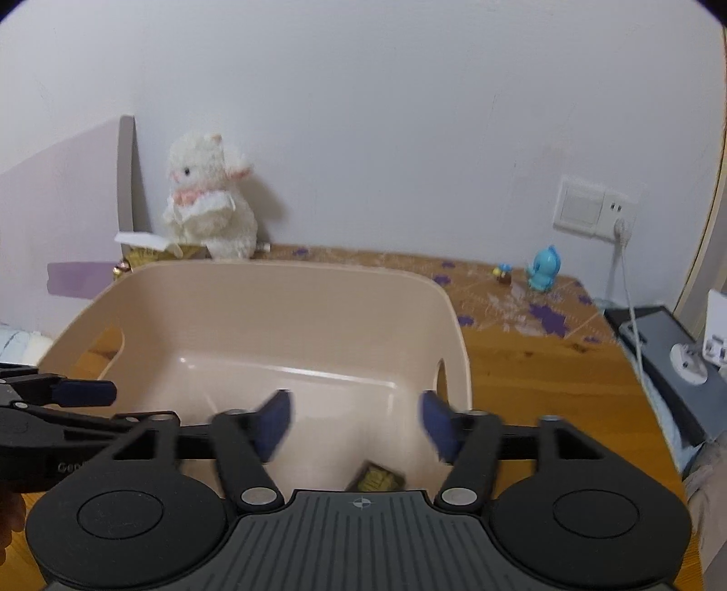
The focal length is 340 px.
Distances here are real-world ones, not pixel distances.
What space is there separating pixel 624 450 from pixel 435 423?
0.307 meters

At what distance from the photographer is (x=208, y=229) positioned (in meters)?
0.463

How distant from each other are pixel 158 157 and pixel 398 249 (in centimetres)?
51.1

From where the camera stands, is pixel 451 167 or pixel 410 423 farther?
pixel 451 167

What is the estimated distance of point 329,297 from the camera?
0.298 metres

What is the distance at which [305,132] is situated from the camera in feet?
1.600

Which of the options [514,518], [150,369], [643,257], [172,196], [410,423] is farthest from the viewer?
[643,257]

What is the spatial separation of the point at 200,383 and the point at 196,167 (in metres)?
0.328

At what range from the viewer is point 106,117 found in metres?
0.467

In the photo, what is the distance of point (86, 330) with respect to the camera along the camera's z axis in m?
0.226

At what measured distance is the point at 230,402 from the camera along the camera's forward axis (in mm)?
310

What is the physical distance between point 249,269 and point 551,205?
1.631ft

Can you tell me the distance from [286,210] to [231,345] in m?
0.322

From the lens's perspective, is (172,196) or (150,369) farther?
(172,196)

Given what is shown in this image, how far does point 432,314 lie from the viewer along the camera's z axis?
0.870ft

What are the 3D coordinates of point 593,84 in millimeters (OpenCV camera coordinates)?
(374, -384, 355)

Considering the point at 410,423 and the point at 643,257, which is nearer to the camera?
the point at 410,423

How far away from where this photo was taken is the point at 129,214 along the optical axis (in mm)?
546

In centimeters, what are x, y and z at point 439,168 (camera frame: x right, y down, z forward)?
(12.1, -24.4, 49.8)

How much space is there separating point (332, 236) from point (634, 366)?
0.572m

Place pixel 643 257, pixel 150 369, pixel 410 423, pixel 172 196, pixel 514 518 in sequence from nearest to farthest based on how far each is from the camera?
pixel 514 518 → pixel 410 423 → pixel 150 369 → pixel 172 196 → pixel 643 257

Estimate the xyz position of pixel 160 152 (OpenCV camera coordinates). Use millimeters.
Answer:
(-399, -328, 520)

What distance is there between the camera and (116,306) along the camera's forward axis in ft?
0.864
